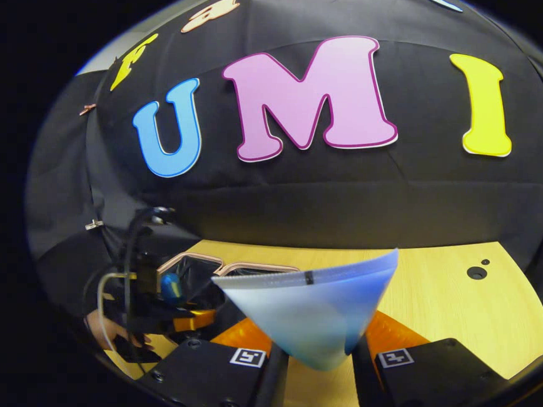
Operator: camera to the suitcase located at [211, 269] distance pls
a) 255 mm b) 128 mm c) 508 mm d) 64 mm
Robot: c
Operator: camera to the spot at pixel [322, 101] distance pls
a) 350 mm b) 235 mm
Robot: a
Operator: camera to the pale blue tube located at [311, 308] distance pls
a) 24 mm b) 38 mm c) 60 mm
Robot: c
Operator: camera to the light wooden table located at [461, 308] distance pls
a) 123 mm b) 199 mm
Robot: b
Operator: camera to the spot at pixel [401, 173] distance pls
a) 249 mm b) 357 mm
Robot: b
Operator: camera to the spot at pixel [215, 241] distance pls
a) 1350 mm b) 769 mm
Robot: b
